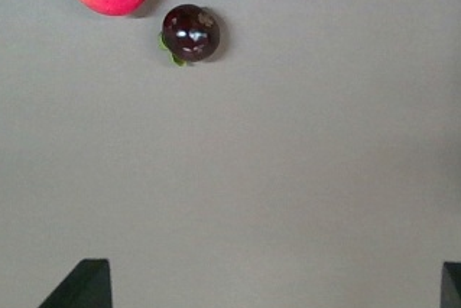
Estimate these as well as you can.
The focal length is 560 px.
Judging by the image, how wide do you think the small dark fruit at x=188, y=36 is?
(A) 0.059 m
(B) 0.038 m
(A) 0.059 m

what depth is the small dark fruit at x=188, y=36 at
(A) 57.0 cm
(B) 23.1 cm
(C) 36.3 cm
(A) 57.0 cm

